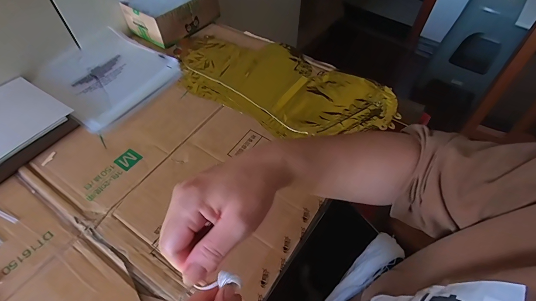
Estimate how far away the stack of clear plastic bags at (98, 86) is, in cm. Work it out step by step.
Edge pixels: (77, 121), (166, 54)
Physical size: about 22.3 cm
Apparent size = sqrt((166 - 77)^2 + (121 - 54)^2) = 111 px
Focal length: about 290 px
Depth = focal length * physical size / apparent size = 290 * 22.3 / 111 = 58.3 cm
